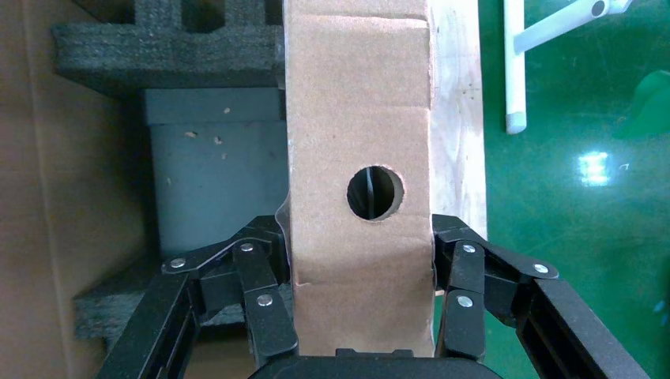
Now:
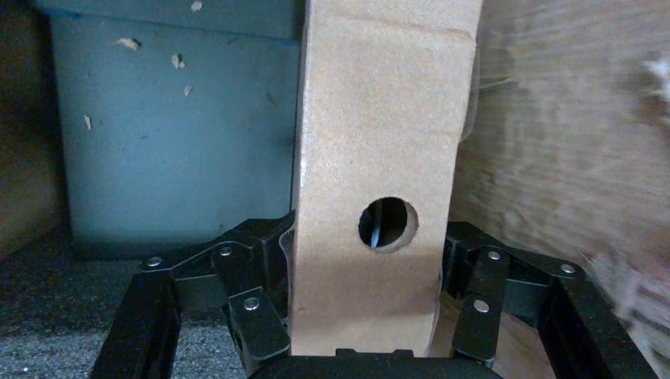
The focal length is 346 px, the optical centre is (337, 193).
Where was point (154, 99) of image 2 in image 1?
[205, 164]
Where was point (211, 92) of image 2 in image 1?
[237, 155]
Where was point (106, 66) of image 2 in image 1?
[178, 149]
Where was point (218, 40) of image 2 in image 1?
[239, 126]
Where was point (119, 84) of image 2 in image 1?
[186, 158]
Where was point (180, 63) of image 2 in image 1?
[219, 141]
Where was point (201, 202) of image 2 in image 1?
[236, 223]
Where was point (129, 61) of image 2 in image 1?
[190, 144]
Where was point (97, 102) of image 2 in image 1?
[174, 169]
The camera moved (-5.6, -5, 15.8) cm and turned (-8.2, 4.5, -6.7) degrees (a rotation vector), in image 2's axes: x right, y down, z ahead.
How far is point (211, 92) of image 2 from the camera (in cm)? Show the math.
Match in image 1: (237, 155)
Lens distortion: small
With the camera's turn undone = (237, 155) rotated by (8.2, -4.5, 6.7) degrees = (212, 88)
Shift in y = 88 - 92 = -4 px, too small to triangulate
Depth by eye ≈ 26.3 cm
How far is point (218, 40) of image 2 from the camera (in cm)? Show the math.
Match in image 1: (239, 126)
Lens distortion: small
With the camera's turn undone = (239, 126) rotated by (8.2, -4.5, 6.7) degrees = (216, 57)
Shift in y = 57 - 40 = 17 px
Pixels from centre = 57 - 193 = -136 px
Depth = (focal length · move down - pixels from centre · move ahead) / shift = (346 · (-5) - (-136) · 15.8) / 17 = (-1730 - (-2148.8)) / 17 = 418.8 / 17 = 24.6 cm
